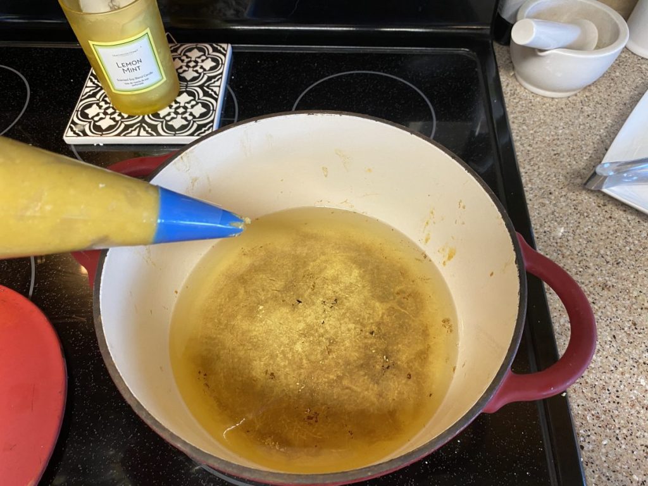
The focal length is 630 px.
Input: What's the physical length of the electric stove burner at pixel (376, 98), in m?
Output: Maybe 0.131 m.
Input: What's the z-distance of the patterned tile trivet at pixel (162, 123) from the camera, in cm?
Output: 60.4 cm, roughly.
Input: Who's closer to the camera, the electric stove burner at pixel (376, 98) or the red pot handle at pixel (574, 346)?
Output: It's the red pot handle.
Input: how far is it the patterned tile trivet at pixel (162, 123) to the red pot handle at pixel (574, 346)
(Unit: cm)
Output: ~41.3 cm
